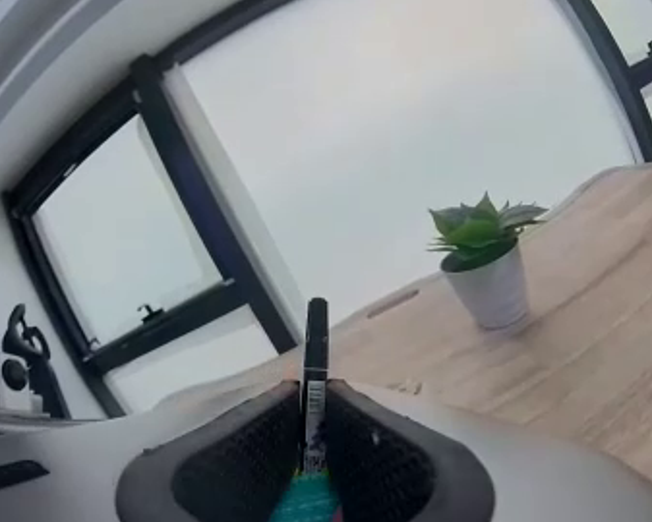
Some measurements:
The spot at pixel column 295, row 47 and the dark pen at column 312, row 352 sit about 1.072 metres from each other.
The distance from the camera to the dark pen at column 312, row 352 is 0.119 metres.
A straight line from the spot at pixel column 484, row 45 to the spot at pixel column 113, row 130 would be 1.406 metres long.
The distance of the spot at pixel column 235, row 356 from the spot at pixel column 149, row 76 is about 1.042 metres.
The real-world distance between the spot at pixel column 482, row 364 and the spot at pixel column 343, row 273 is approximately 0.690 metres.
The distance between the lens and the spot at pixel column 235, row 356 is 1.018 metres.
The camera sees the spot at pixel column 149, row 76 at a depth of 0.783 metres.
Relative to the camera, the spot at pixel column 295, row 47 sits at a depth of 0.855 metres.
